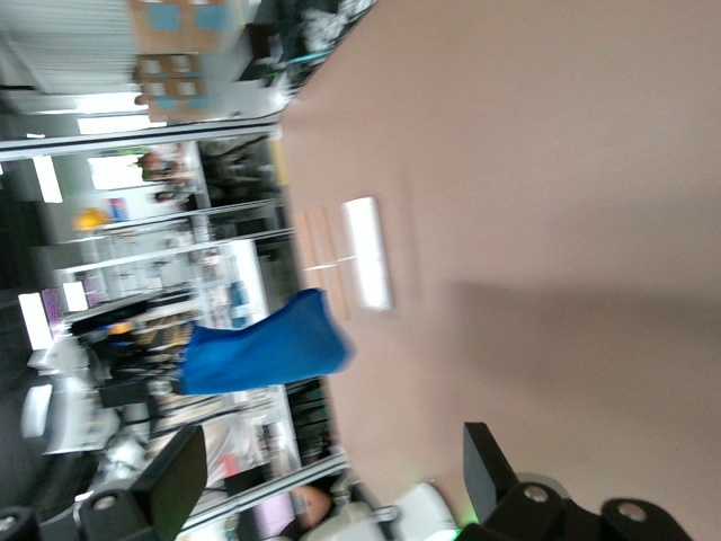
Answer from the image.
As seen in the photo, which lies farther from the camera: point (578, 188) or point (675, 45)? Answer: point (578, 188)
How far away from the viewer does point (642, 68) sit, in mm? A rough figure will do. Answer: 371
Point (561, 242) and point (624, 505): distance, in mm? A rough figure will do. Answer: 437
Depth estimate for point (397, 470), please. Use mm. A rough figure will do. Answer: 1093
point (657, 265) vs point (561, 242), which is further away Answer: point (561, 242)
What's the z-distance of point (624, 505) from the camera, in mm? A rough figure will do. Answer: 96
